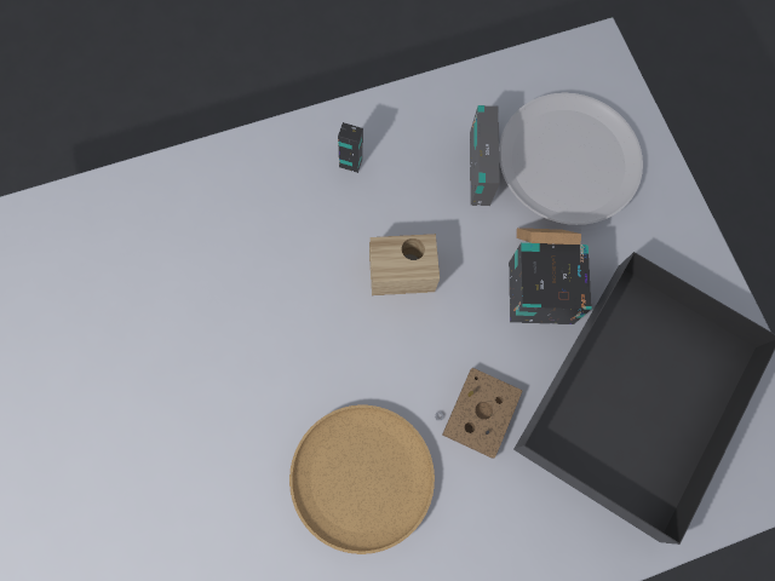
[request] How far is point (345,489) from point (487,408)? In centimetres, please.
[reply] Approx. 25.4cm.
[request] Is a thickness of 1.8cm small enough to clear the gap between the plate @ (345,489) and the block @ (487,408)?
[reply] Yes.
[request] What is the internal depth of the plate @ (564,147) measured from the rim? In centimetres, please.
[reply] Approx. 1.5cm.
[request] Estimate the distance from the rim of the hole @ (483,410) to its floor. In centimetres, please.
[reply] Approx. 1.6cm.
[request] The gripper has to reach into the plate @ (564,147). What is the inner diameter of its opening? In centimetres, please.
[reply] Approx. 24.4cm.
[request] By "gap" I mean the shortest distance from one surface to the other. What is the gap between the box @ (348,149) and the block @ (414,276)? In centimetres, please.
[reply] Approx. 14.8cm.
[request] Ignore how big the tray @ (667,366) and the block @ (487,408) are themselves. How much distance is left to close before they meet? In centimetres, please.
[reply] Approx. 2.4cm.
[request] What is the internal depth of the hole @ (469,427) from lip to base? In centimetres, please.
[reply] Approx. 2.3cm.
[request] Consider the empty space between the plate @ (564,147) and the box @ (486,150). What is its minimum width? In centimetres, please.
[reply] Approx. 1.4cm.
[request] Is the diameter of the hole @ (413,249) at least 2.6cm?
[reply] Yes.
